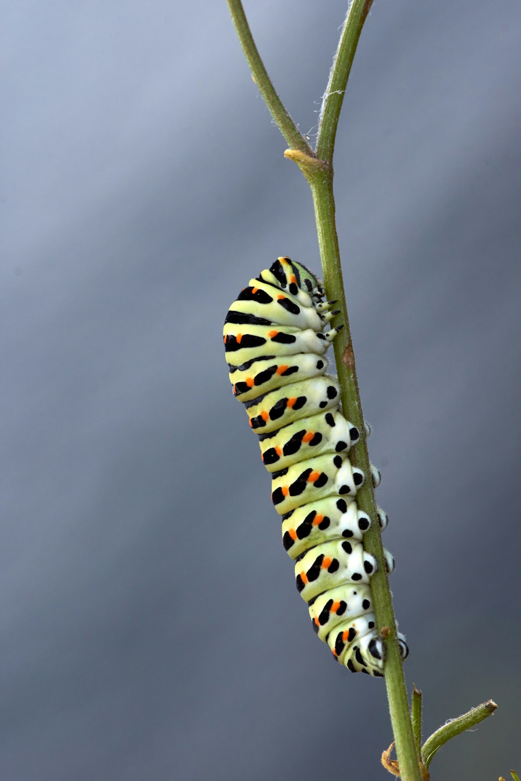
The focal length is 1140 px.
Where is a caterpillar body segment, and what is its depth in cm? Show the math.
Position in the image: (308, 454)
Opposite edges: (267, 269), (361, 669)
Size in pixels = sqrt((361 - 267)^2 + (669 - 269)^2) = 411 px
Physical size ≈ 4.2 cm
Distance = focal length * physical size / size in pixels = 1140 * 4.2 / 411 = 11.6 cm
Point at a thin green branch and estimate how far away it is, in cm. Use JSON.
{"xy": [455, 729], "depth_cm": 10.1}
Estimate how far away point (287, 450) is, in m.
0.12
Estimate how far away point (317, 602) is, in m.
0.12
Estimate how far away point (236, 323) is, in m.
0.12
